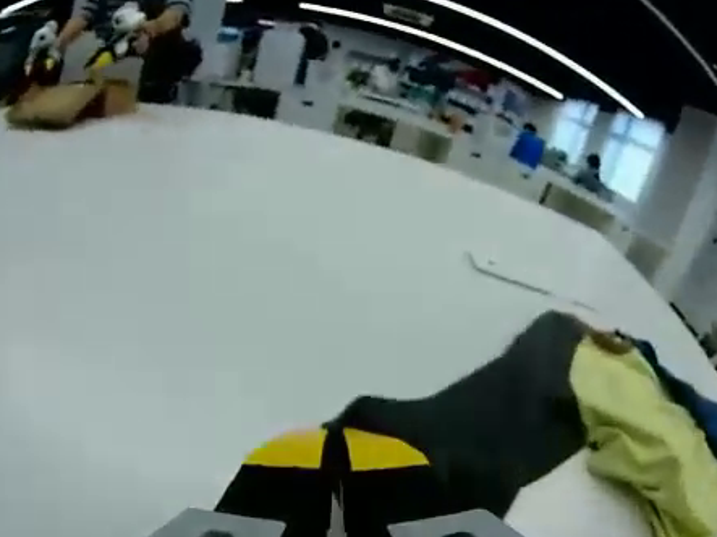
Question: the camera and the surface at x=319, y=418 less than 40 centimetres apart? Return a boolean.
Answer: true

